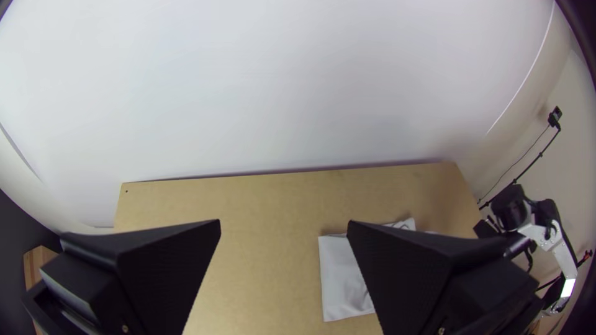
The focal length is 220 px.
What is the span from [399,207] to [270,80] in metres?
0.480

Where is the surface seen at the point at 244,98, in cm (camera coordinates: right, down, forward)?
(-7.0, -12.7, 36.3)

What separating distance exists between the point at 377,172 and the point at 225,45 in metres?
0.533

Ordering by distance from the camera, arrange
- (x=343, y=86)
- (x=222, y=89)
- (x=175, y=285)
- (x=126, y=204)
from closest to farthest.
(x=175, y=285) < (x=222, y=89) < (x=343, y=86) < (x=126, y=204)

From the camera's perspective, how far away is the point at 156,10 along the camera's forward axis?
18.9cm

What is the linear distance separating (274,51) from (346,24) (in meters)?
0.124

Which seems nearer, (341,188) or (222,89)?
(222,89)

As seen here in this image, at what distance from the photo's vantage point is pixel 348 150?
557 millimetres

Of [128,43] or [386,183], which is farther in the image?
[386,183]

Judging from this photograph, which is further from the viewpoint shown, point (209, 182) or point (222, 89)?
point (209, 182)

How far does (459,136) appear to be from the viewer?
2.040 ft

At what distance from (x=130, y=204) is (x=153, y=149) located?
0.550ft

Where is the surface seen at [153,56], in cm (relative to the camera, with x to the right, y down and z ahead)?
(-20.0, -17.3, 24.7)

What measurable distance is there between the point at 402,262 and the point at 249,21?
31.8 cm

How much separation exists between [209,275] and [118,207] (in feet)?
0.982

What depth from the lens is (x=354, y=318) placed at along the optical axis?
1.190 ft

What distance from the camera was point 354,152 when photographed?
573mm

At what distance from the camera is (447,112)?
0.493 metres

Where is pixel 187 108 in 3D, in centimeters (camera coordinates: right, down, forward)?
(-17.4, -11.1, 34.7)

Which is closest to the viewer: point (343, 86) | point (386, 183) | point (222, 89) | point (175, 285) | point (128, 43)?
point (175, 285)

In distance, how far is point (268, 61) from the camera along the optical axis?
1.017 feet

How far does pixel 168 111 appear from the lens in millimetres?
340

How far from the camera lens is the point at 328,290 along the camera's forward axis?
390 mm
